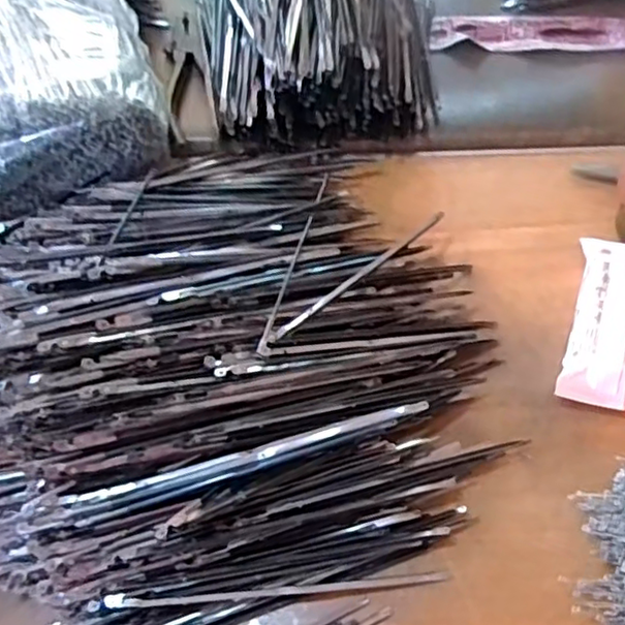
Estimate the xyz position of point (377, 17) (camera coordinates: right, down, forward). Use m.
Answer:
(0.051, -0.210, 0.523)

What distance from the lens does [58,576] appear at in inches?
13.84

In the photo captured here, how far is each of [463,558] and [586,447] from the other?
0.344 ft

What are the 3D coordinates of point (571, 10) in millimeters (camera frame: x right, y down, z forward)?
(232, -262, 614)

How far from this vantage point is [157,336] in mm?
373

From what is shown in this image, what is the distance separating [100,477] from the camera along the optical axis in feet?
1.161

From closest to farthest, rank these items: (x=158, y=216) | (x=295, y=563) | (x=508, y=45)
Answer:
(x=295, y=563) → (x=158, y=216) → (x=508, y=45)

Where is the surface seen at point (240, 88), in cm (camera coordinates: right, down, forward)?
(-4.9, -16.1, 54.1)

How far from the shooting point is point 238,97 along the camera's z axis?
21.16 inches

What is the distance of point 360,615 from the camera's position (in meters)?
0.350

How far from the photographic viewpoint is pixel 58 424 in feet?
1.137

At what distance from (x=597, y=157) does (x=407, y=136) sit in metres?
0.148

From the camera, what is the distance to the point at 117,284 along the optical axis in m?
0.392

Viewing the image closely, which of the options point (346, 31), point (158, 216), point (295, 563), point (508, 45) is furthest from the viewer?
point (508, 45)

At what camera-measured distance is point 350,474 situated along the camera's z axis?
1.213ft

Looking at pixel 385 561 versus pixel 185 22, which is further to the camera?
pixel 185 22

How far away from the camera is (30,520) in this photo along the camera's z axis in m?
0.348

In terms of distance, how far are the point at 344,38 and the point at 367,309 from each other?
0.706ft

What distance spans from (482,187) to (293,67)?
161 mm

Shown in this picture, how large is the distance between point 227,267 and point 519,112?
28.9 cm

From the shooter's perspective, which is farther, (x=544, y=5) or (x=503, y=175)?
(x=544, y=5)

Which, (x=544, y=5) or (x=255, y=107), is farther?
(x=544, y=5)

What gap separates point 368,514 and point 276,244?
17.6 centimetres
